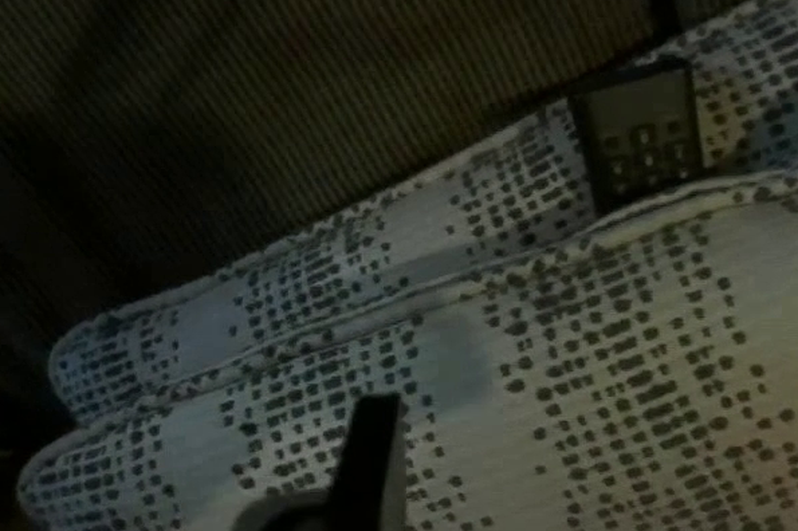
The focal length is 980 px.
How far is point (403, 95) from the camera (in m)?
0.480
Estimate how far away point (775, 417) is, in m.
0.346
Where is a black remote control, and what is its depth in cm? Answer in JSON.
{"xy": [633, 110], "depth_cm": 39.8}
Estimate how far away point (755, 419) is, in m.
0.347
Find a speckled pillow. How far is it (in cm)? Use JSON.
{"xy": [787, 54], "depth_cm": 40.7}
